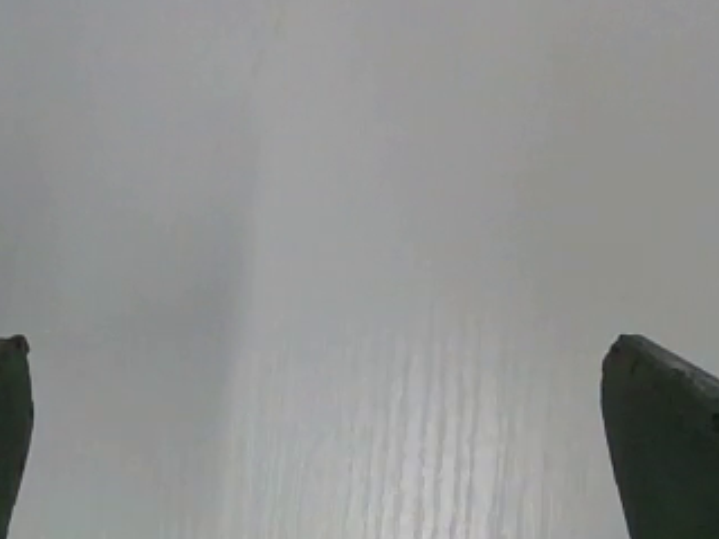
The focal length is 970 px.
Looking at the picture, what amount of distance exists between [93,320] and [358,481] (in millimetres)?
75

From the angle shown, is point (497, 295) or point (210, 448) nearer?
point (210, 448)

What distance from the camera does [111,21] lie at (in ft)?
0.750

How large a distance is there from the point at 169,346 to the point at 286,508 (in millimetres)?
48

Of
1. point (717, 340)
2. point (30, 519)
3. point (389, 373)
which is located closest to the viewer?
point (30, 519)

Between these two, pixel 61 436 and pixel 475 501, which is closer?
pixel 61 436

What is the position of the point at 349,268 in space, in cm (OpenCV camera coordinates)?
(-0.3, 0.0, 24.2)

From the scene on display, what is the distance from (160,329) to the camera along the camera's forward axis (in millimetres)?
227

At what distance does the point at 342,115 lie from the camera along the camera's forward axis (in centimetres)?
24.4

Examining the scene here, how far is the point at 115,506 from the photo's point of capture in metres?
0.221

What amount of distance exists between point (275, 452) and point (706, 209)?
13.8 centimetres

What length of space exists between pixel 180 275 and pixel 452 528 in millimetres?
93

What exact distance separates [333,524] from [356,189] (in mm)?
82

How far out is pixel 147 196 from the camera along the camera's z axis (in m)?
0.228

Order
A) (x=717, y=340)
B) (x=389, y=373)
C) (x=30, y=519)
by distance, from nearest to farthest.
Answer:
1. (x=30, y=519)
2. (x=389, y=373)
3. (x=717, y=340)

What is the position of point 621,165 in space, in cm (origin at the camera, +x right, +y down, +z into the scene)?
(7.1, -2.9, 26.7)

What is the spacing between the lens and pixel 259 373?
233mm

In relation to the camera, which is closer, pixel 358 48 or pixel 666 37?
pixel 358 48

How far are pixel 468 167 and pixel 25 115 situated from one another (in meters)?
0.111

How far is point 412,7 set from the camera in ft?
0.827

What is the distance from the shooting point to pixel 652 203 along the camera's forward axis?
26.9 cm

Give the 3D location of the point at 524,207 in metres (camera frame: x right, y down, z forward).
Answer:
(0.043, -0.016, 0.257)

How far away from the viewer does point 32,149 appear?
0.221m
